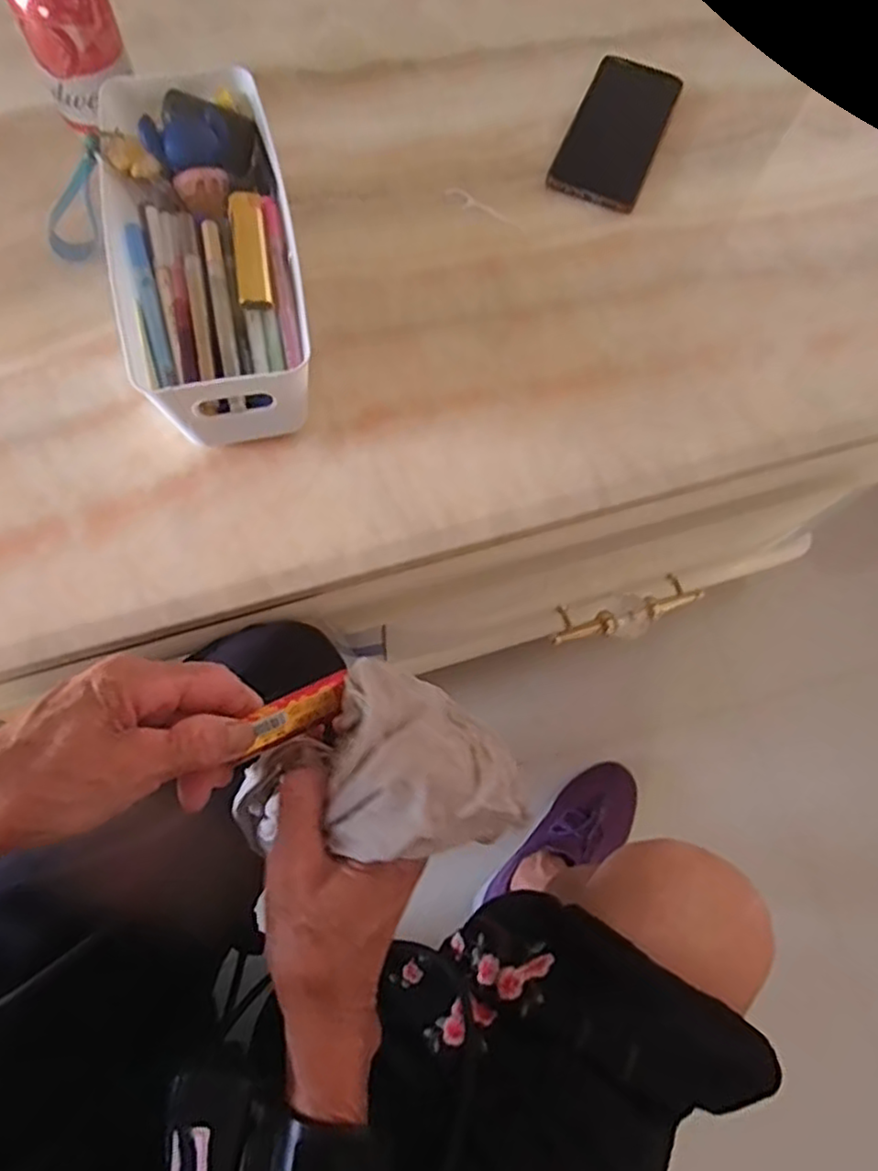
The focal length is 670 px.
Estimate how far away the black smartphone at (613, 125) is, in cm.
57.6
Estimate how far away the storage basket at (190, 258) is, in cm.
45.6
